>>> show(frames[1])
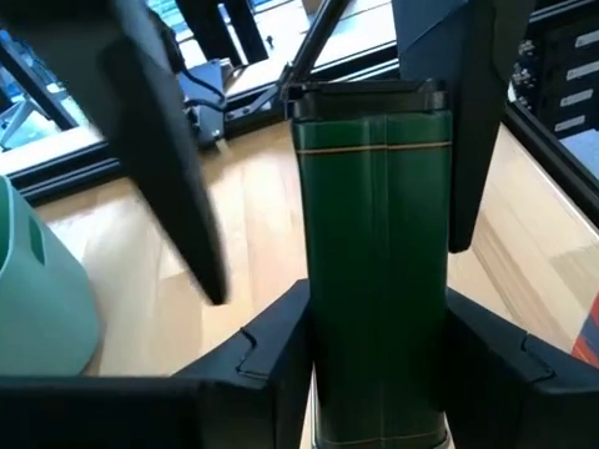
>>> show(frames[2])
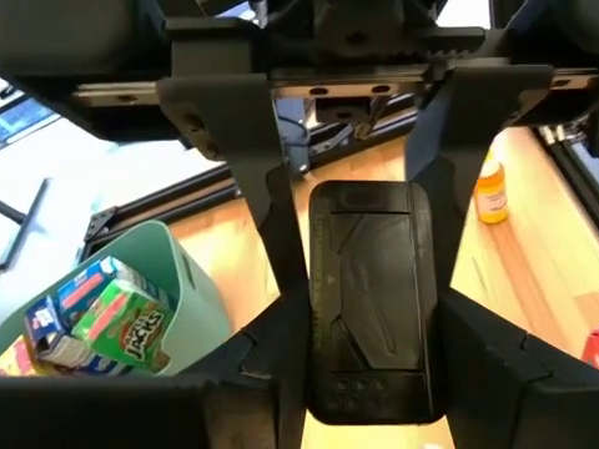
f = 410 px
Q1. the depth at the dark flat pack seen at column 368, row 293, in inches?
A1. Maybe 3.5 in.

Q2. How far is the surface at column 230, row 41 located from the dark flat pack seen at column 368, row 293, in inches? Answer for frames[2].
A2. approx 3.1 in

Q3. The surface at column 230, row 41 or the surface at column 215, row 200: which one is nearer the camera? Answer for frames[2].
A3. The surface at column 230, row 41.

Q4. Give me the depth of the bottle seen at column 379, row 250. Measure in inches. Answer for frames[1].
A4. I'd say 3.1 in.

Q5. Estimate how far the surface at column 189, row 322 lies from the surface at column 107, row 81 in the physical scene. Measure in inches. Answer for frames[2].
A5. roughly 13.3 in

